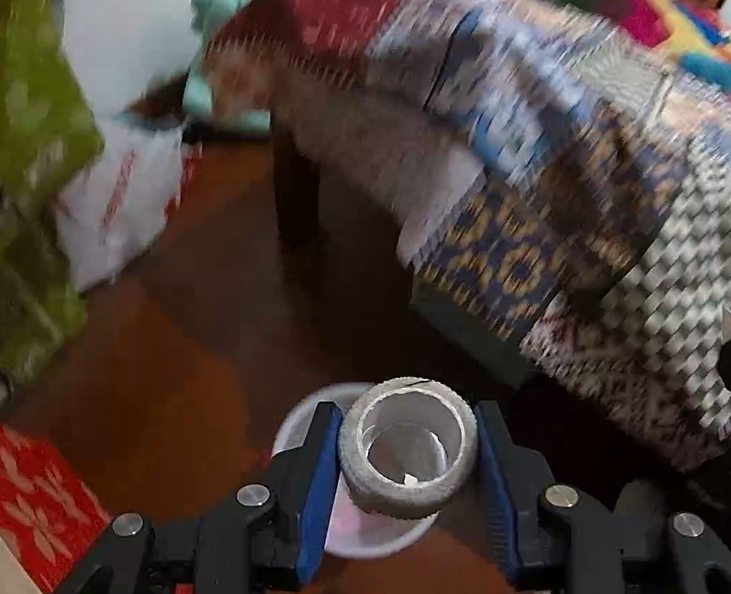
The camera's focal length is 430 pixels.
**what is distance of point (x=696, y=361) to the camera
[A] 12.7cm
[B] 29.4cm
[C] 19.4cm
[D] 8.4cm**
B

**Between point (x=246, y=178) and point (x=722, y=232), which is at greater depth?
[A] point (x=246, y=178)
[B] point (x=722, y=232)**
A

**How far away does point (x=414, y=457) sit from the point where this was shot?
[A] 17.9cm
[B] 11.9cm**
B

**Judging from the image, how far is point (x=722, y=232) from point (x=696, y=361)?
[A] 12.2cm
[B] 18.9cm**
A

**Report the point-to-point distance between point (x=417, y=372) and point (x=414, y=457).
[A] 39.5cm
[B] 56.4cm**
B

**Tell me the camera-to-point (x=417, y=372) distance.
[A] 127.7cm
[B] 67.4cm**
B

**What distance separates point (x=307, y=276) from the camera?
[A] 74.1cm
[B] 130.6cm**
A

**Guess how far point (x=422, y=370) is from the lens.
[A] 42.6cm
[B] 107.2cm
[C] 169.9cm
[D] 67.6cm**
D

